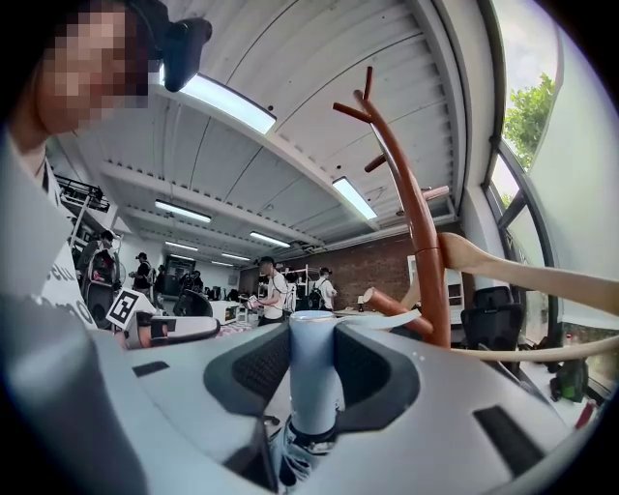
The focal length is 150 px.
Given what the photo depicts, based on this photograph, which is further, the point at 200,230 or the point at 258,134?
the point at 200,230

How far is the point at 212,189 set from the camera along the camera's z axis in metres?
2.389

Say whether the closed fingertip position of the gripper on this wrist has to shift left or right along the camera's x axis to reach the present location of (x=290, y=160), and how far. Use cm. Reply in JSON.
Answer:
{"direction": "left", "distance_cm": 25.2}

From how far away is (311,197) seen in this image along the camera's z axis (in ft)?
8.961

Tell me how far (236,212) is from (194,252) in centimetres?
407.3

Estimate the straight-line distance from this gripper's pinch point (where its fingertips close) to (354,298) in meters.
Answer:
4.090

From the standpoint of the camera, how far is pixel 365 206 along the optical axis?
225.9 centimetres

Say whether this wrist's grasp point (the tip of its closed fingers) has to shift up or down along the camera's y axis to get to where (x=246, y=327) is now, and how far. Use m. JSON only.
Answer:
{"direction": "down", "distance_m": 0.952}

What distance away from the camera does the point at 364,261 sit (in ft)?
12.626

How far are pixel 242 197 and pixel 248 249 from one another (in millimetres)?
3342

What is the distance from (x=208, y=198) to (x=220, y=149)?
4.506ft

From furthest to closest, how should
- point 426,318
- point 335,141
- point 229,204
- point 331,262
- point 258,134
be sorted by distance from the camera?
1. point 331,262
2. point 229,204
3. point 335,141
4. point 258,134
5. point 426,318

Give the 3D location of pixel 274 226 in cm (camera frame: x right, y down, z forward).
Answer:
(-97.0, -65.0, 372.5)

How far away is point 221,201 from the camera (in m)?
2.774

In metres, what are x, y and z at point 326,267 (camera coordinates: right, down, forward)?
(0.487, 0.511, 4.690)

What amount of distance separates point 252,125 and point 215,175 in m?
1.503

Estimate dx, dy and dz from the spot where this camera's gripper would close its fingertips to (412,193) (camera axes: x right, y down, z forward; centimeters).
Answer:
(14.4, -13.1, 6.1)

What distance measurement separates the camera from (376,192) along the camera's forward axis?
2462 millimetres

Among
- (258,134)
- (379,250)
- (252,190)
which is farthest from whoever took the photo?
(379,250)

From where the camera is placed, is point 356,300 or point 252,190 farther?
point 356,300

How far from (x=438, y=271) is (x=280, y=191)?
9.077 feet

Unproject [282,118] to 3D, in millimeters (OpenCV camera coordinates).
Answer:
(-313, -1470, 1269)

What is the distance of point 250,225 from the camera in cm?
393.8

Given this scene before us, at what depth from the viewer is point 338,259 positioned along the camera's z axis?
444.6 cm

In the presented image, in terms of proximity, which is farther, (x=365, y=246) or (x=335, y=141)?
(x=365, y=246)

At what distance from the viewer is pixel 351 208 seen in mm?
2663

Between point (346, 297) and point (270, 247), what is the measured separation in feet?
10.973
